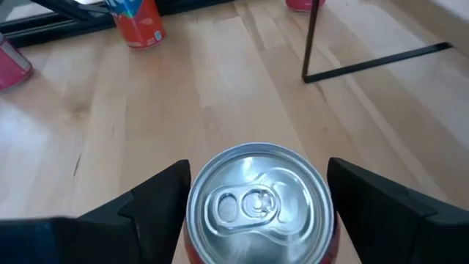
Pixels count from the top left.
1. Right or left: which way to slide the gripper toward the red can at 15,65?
left
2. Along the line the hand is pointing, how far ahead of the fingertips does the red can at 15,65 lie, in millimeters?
258
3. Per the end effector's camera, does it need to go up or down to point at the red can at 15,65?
up
